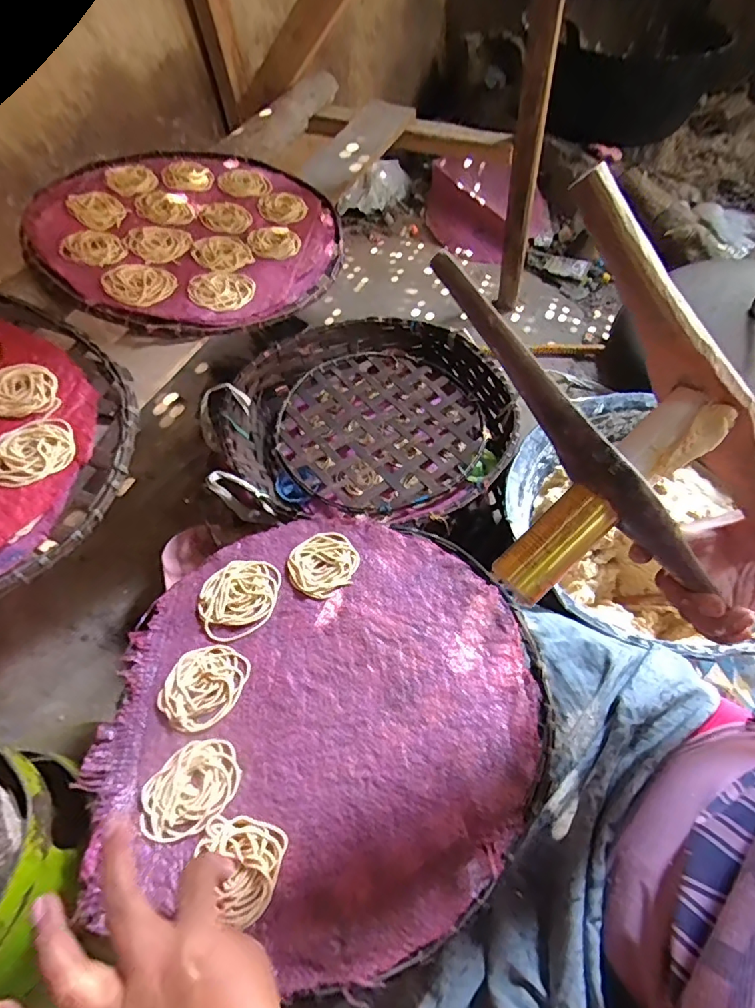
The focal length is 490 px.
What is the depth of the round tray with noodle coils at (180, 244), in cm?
64.8
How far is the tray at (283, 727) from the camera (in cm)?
41.3
